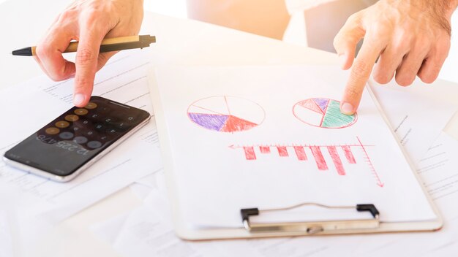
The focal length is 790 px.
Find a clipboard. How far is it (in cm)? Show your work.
Location: (258, 212)
Edges: (166, 174), (438, 229)
Apparent span = √((438 − 166)² + (229 − 174)²) = 278 px
Real span ≈ 21.8 cm
Distance = focal length × real span / apparent span = 790 × 21.8 / 278 = 61.9 cm
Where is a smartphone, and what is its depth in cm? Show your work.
Location: (77, 139)
Edges: (11, 165), (145, 111)
Apparent span = √((145 − 11)² + (165 − 111)²) = 144 px
Real span ≈ 12.6 cm
Distance = focal length × real span / apparent span = 790 × 12.6 / 144 = 69.1 cm
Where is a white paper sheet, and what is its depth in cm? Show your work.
Location: (281, 136)
Edges: (167, 119), (415, 178)
Apparent span = √((415 − 167)² + (178 − 119)²) = 255 px
Real span ≈ 22.3 cm
Distance = focal length × real span / apparent span = 790 × 22.3 / 255 = 69.1 cm
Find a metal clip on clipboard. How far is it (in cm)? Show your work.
Location: (312, 225)
Edges: (243, 222), (379, 219)
Apparent span = √((379 − 243)² + (222 − 219)²) = 136 px
Real span ≈ 10.6 cm
Distance = focal length × real span / apparent span = 790 × 10.6 / 136 = 61.6 cm
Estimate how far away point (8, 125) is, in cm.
72.1
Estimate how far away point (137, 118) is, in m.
0.730
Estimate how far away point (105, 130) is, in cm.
70.5
